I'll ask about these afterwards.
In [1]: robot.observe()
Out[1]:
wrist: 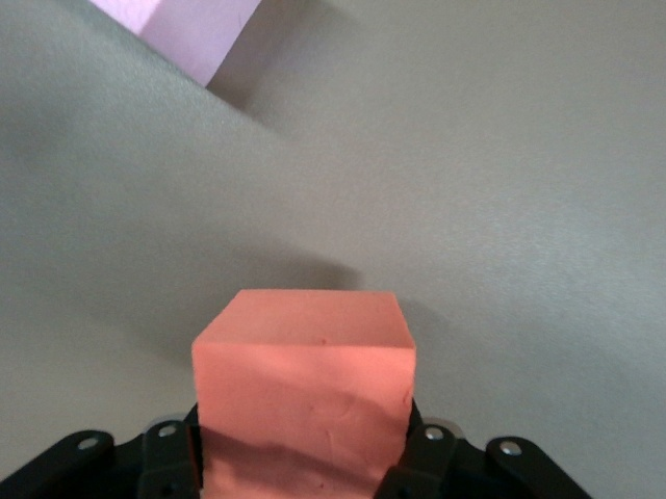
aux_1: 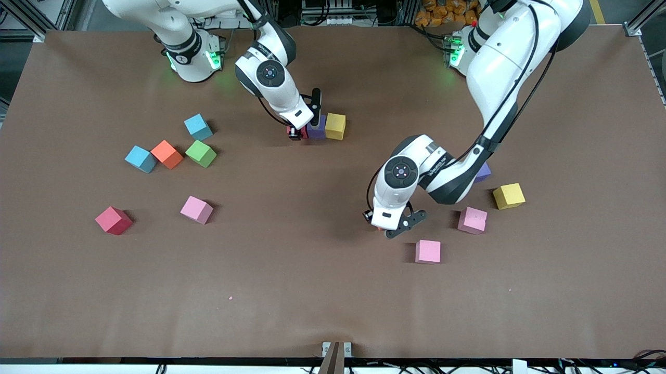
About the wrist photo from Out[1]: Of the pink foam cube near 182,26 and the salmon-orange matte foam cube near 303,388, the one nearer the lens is the salmon-orange matte foam cube.
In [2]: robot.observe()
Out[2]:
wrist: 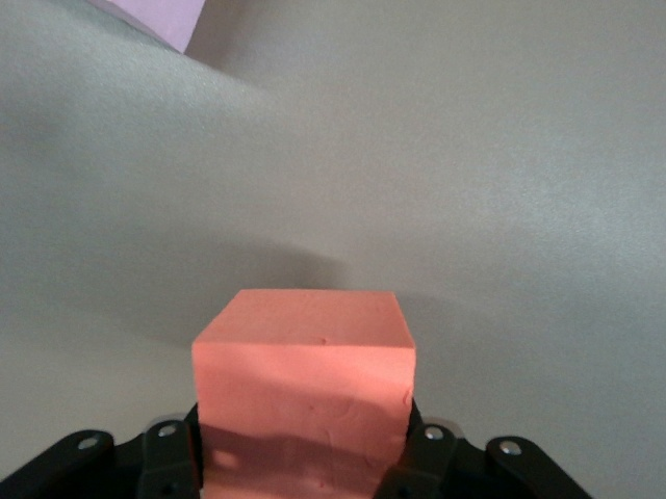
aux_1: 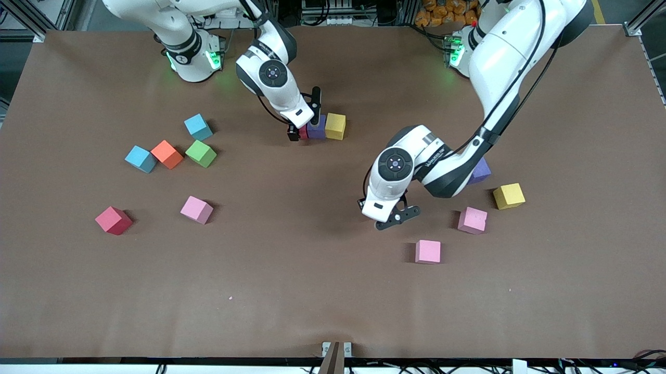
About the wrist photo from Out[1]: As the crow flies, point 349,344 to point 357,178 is ten centimetres.
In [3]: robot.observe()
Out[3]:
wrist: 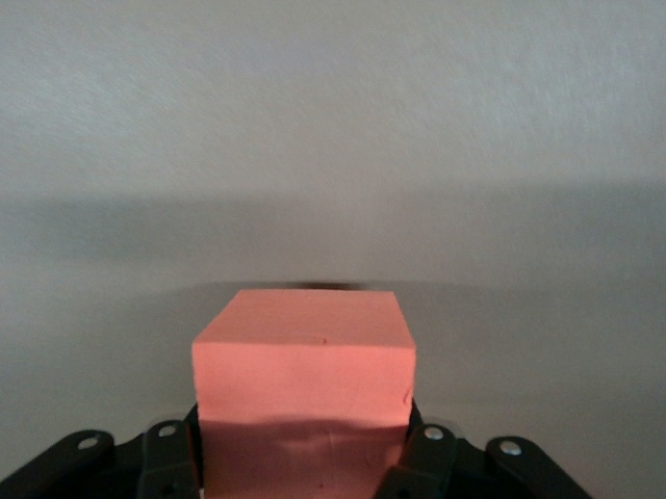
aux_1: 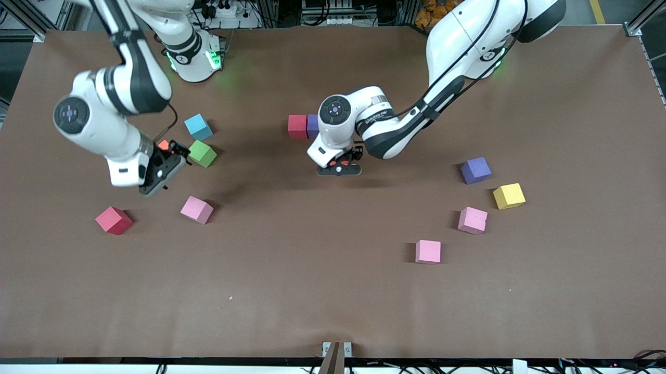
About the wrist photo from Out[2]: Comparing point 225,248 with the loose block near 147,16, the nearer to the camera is the loose block near 147,16.
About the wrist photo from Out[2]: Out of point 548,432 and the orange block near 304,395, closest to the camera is the orange block near 304,395.
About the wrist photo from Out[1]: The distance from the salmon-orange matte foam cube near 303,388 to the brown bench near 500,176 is thirteen centimetres.
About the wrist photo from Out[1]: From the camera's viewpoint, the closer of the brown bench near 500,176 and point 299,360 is point 299,360.
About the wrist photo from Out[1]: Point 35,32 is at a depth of eighteen centimetres.
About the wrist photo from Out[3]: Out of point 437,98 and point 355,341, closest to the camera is point 355,341.
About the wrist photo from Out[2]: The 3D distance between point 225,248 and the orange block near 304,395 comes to twelve centimetres.
